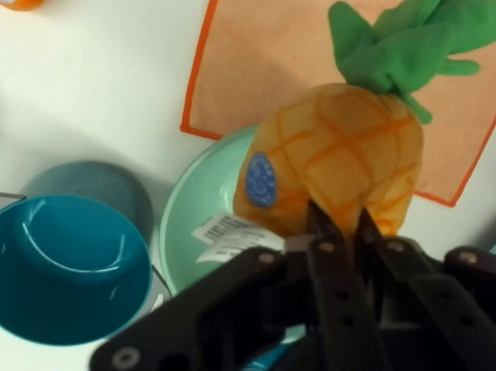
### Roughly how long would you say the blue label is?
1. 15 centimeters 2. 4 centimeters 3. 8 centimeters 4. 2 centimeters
4

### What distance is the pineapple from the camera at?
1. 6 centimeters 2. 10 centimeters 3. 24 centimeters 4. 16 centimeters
4

